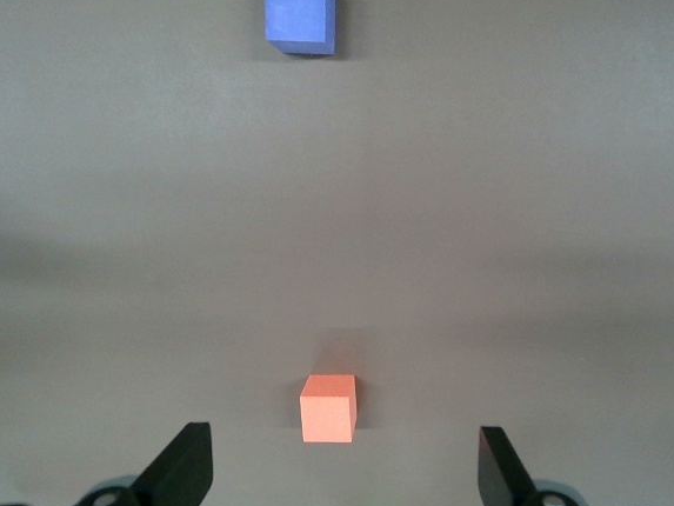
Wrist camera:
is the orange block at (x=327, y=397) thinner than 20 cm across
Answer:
yes
